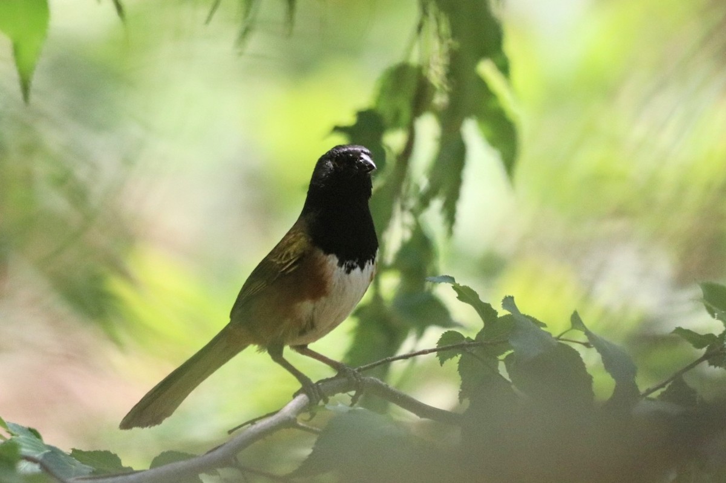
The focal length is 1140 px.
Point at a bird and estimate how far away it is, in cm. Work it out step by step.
Pixel: (291, 286)
Edges: (132, 427), (374, 164)
Size in pixels = √((374 - 132)² + (427 - 164)²) = 357 px
Real size ≈ 20.4 cm
Distance from the camera = focal length · real size / size in pixels = 1140 · 20.4 / 357 = 65.1 cm
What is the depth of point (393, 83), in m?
0.71
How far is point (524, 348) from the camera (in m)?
0.47
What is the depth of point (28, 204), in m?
0.86
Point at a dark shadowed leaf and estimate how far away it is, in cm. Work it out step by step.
Pixel: (359, 447)
Edges: (293, 471), (414, 439)
Size in pixels = √((414 - 293)² + (471 - 439)²) = 125 px
Real size ≈ 5.0 cm
Distance from the camera = focal length · real size / size in pixels = 1140 · 5.0 / 125 = 45.6 cm
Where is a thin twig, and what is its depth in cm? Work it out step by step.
Pixel: (420, 352)
Edges: (357, 369), (483, 342)
Size in pixels = √((483 - 357)² + (369 - 342)²) = 129 px
Real size ≈ 5.7 cm
Distance from the camera = focal length · real size / size in pixels = 1140 · 5.7 / 129 = 50.4 cm
